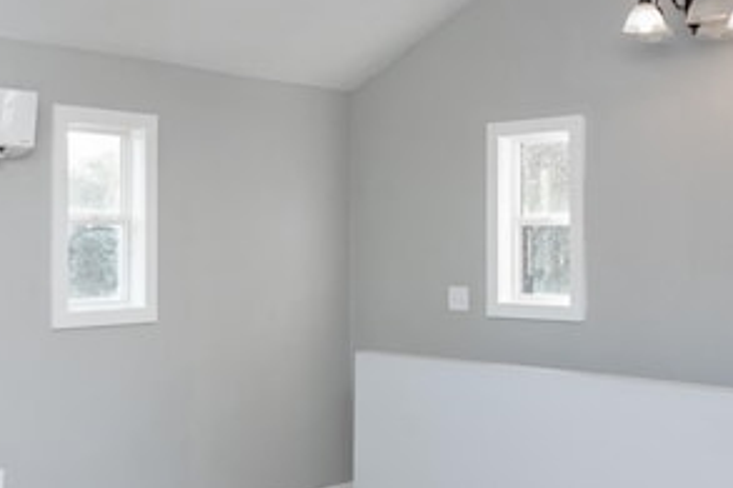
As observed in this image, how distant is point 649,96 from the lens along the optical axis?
4970 mm

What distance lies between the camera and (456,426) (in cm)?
450

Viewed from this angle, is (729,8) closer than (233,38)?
Yes

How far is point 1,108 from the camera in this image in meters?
4.38

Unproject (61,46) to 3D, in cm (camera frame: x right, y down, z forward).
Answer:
(-139, -90, 478)

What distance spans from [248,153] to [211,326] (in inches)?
37.3

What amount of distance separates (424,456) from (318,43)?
2.23 meters

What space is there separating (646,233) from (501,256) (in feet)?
2.83

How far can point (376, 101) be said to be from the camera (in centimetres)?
611

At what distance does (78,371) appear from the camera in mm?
4887

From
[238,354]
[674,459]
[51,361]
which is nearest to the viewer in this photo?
[674,459]

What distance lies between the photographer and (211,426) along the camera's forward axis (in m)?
5.48

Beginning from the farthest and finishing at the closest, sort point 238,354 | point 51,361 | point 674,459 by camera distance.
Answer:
point 238,354 > point 51,361 > point 674,459

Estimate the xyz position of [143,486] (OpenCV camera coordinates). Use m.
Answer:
(-1.08, 1.17, 5.16)

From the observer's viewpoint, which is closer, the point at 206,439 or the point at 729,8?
the point at 729,8

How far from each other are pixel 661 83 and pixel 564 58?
56cm

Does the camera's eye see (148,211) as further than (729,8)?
Yes

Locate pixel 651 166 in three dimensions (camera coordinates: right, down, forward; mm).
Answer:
(1337, -365, 4972)

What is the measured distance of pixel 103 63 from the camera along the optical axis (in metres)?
4.97

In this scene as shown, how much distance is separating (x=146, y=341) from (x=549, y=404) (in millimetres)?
2049

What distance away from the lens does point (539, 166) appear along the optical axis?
18.2 ft

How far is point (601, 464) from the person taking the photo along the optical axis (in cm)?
403

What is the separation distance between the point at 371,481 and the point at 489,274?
1360 mm
